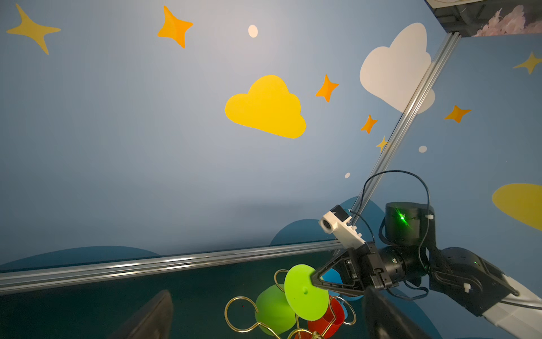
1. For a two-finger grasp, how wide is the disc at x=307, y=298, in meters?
0.050m
